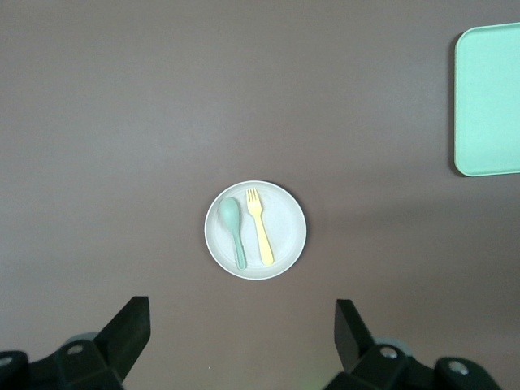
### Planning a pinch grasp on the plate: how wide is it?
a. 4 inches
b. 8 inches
b

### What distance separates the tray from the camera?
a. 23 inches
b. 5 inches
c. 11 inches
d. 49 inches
a

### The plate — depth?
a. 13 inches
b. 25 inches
b

